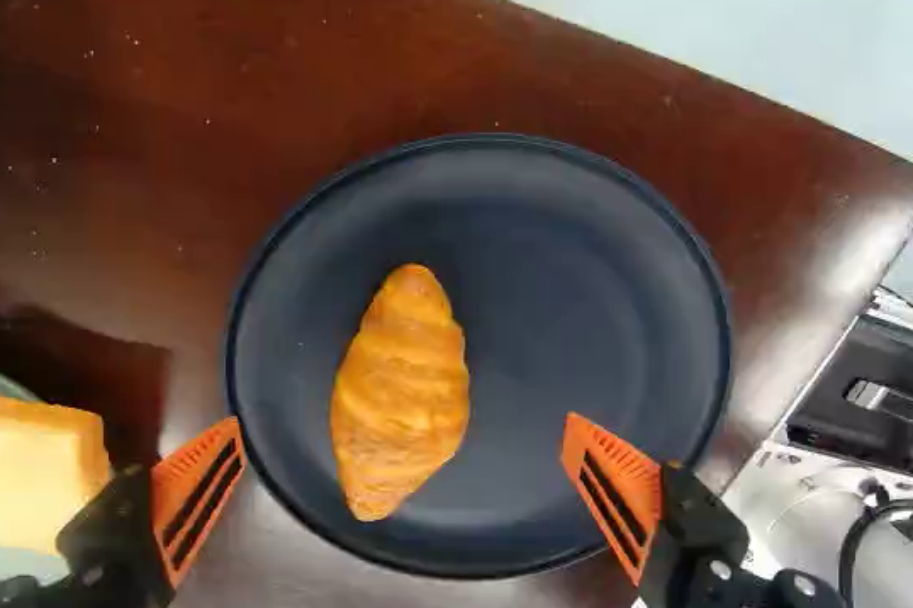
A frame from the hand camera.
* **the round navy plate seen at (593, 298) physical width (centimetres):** 24.9
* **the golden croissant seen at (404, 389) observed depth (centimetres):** 17.6
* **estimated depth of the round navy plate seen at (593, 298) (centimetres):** 19.4
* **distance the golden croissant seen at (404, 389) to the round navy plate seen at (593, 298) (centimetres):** 10.1
